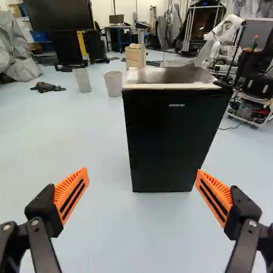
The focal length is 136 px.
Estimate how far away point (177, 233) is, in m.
0.851
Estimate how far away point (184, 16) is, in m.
6.172
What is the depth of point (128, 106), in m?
0.600
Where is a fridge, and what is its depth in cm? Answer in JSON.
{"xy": [176, 136], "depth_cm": 70.8}
